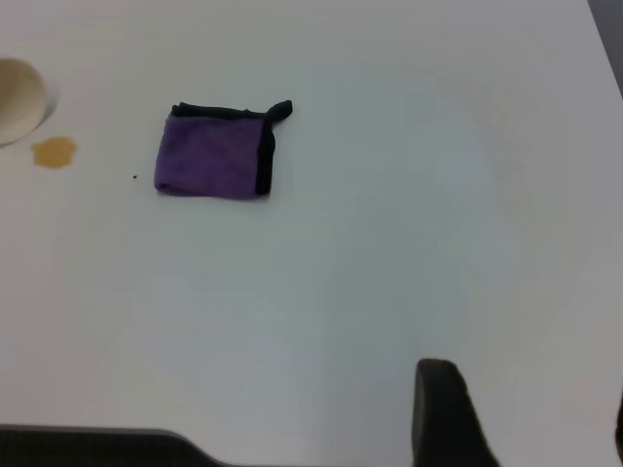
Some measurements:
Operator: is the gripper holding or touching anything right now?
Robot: no, it doesn't look like it's holding anything.
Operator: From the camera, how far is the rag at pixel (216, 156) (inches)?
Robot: About 22.8 inches from the camera.
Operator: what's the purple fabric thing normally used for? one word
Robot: cleaning
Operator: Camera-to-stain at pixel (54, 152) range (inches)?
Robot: Somewhere near 23.5 inches.
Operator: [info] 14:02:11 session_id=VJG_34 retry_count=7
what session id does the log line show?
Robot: it's VJG_34
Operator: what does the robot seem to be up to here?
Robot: it looks like it's working on folding or wiping with a cloth on a table.
